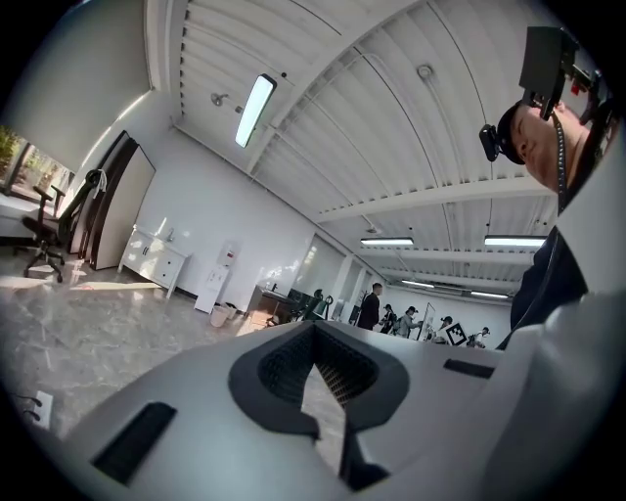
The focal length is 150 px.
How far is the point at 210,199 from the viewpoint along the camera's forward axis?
2.573m

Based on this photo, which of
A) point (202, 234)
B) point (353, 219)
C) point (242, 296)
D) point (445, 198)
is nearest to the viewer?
point (445, 198)

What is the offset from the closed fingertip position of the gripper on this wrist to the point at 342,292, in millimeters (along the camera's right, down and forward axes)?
(1033, 1402, 4817)

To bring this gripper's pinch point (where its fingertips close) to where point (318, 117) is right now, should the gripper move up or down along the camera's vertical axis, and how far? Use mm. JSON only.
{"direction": "up", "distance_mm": 1673}

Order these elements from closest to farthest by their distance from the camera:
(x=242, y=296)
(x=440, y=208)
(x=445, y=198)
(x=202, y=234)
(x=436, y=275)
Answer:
(x=445, y=198), (x=440, y=208), (x=202, y=234), (x=242, y=296), (x=436, y=275)

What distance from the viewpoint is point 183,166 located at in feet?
7.131

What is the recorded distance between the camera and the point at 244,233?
3016mm

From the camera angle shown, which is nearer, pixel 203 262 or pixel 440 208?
pixel 440 208

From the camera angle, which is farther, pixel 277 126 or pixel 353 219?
pixel 353 219

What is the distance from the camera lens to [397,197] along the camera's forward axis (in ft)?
6.934

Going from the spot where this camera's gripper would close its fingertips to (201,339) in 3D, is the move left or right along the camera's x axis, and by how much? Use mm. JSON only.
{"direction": "left", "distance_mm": 1395}

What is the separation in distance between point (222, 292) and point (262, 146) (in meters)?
2.825

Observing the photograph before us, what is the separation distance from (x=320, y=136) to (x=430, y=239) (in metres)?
3.024

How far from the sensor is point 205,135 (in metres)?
2.200

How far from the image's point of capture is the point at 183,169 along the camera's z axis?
2.181m

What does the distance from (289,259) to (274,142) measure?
257.1cm

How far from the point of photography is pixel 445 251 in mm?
2849

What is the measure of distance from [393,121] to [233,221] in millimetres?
3143

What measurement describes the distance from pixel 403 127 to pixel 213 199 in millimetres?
3322

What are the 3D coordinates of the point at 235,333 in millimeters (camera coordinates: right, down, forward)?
(-1232, 1334, 2033)

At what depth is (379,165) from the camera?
1811 millimetres

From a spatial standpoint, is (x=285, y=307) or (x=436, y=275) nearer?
(x=285, y=307)

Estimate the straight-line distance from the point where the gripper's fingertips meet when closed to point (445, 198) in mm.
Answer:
2333

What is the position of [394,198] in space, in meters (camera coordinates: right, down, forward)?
(1.329, -0.837, 2.153)

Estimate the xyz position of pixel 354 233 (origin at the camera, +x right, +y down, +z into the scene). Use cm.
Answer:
(119.7, -46.7, 411.5)

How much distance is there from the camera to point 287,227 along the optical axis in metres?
3.634

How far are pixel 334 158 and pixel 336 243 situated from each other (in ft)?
9.746
